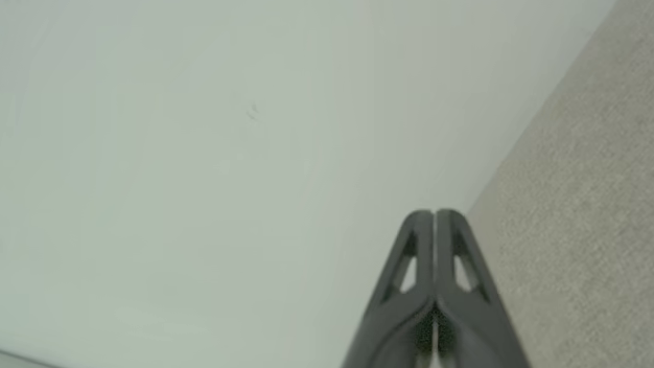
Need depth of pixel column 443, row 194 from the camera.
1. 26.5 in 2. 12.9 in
1
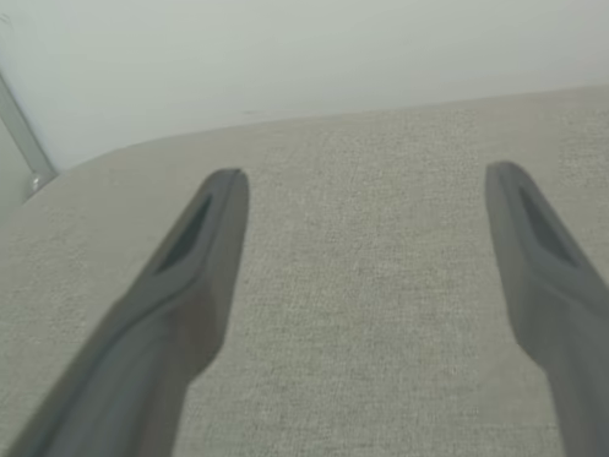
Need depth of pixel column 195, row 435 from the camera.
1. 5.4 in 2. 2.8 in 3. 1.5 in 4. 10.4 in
4
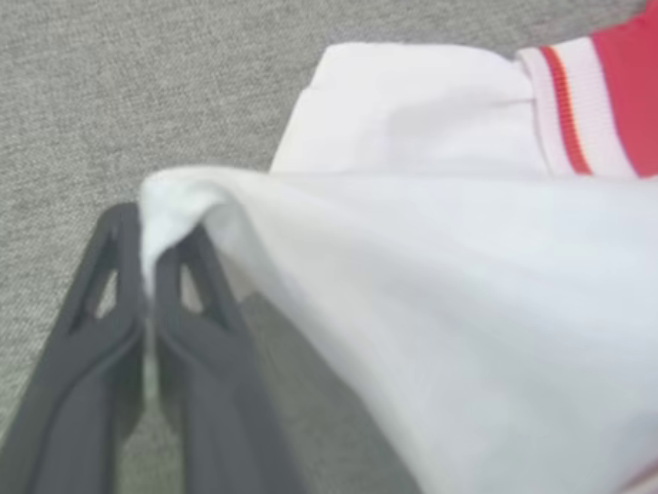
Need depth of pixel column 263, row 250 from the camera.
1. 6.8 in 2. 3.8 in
2
